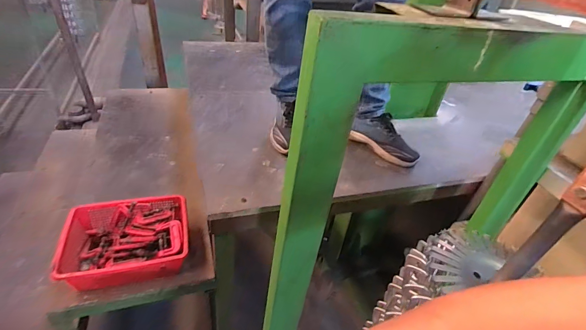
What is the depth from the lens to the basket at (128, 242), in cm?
86.7
